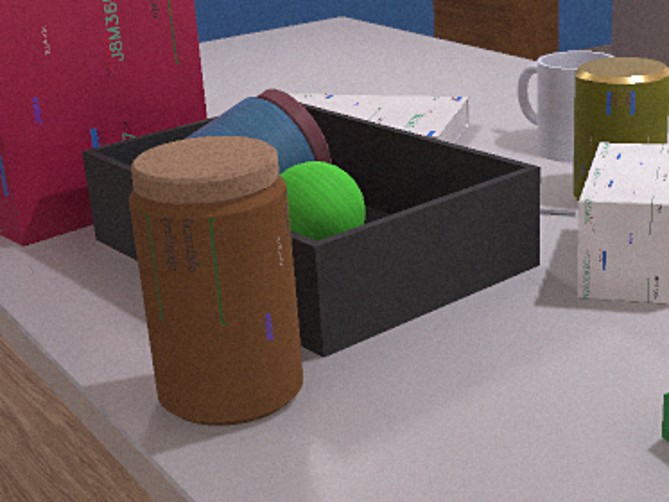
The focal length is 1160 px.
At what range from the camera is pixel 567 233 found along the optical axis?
0.890 meters

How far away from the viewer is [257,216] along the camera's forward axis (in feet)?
2.012

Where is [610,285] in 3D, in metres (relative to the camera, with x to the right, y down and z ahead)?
(0.185, 0.023, 0.769)

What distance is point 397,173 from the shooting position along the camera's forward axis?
3.036 ft

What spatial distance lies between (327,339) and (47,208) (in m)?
0.333

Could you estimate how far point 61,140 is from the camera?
941mm

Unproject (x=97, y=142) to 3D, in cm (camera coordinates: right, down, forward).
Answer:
(-19.5, -8.9, 96.3)

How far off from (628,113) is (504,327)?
0.242 meters

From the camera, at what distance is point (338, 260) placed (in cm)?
71.1

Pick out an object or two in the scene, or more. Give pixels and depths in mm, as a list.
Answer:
- box (634, 223): 748 mm

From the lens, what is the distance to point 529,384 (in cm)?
67.5

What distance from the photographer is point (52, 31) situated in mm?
913

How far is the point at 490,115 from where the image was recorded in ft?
3.969
